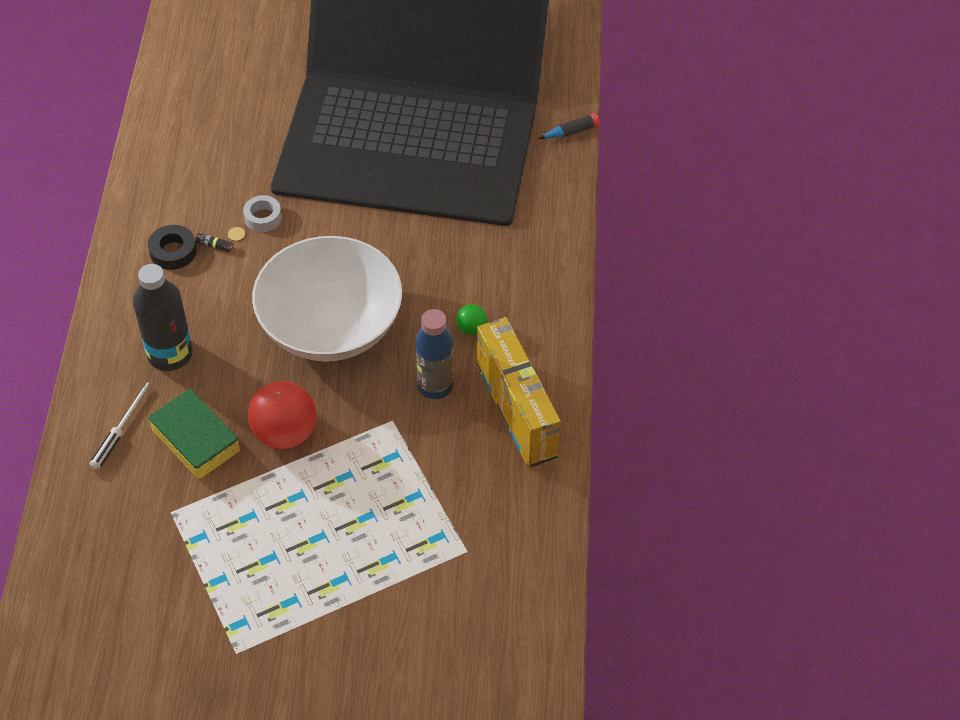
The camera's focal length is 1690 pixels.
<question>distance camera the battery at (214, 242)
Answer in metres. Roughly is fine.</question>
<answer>2.3 m.</answer>
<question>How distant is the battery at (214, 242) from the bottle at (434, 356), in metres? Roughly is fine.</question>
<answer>0.4 m.</answer>
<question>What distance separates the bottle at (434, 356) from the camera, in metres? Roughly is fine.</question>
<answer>2.1 m.</answer>
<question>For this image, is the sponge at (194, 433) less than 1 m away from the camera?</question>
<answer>No.</answer>
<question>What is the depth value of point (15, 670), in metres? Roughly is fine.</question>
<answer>1.9 m.</answer>
